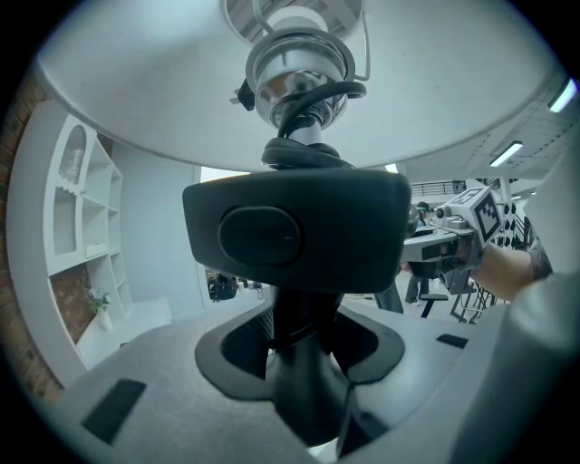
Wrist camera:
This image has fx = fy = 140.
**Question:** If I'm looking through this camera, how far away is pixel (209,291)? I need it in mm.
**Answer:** 1695 mm

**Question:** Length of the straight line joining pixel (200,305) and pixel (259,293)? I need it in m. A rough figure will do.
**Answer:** 0.94 m

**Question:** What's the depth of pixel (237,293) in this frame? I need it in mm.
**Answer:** 1923 mm

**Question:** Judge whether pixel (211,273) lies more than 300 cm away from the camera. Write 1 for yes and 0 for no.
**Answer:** 0

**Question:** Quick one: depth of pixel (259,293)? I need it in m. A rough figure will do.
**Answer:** 2.15 m

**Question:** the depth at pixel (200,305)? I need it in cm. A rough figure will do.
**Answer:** 145 cm

